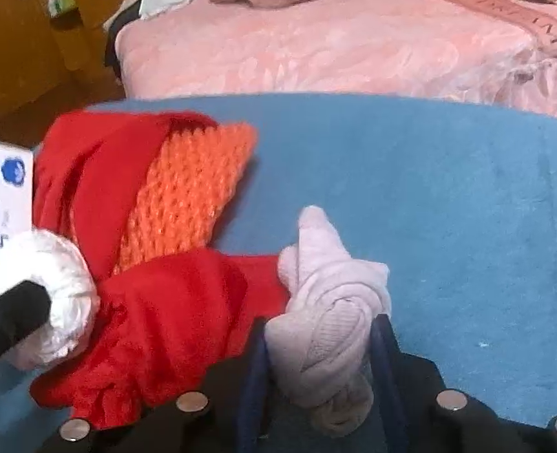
How much farther off is the blue table located at (482,237) than the knotted pink sock ball located at (330,334)?
A: 5.6 centimeters
B: 10.0 centimeters
A

Which would the camera see as farther away: the red cloth located at (178,321) or the surface at (391,176)?
A: the surface at (391,176)
B: the red cloth located at (178,321)
A

Range to the surface at (30,266)?
A: 19.4 centimeters
B: 42.9 centimeters
C: 28.8 centimeters
D: 13.0 centimeters
D

From the camera, how far is the surface at (269,339)?
A: 16.4 centimeters
B: 8.0 centimeters
C: 23.5 centimeters
D: 11.5 centimeters
D

How far do you reckon the knotted pink sock ball located at (330,334) is from the red cloth located at (178,321)?
A: 6.0 centimeters
B: 2.9 centimeters
A

From where this photo was taken, how far away is the surface at (73,274)?
A: 13.9 centimeters
B: 7.8 centimeters
A

